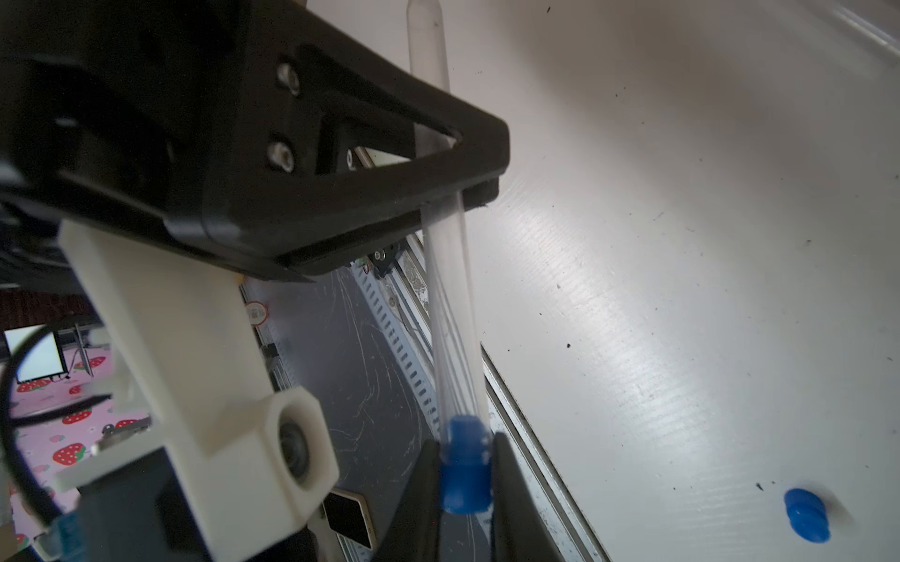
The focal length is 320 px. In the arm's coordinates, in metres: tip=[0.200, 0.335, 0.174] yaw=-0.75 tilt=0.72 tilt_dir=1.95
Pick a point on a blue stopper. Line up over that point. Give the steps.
Blue stopper: pixel (465, 478)
Spot straight below the gripper: (606, 319)
Offset right in the image ≈ 0.009 m (as if seen from straight overhead; perspective puts the point's pixel left of the landing spot)
Offset up in the image ≈ 0.005 m (as if seen from straight overhead; perspective puts the point's pixel below the landing spot)
Image right, in the arm's axes = (cos(yaw), sin(yaw)) = (cos(-0.75), sin(-0.75)) = (0.732, -0.682)
Image up, in the arm's axes = (-sin(yaw), cos(yaw)) = (0.682, 0.732)
Move = offset right × image right + offset up × image up = 0.009 × (0.732, -0.682) + 0.005 × (0.682, 0.732) = (0.010, -0.002) m
New position = tip + move = (0.200, 0.335) + (0.010, -0.002) = (0.210, 0.333) m
Length of the move = √(0.010² + (-0.002)²) = 0.010 m
Lined up before moving (within 0.02 m)? 0.010 < 0.02, so yes
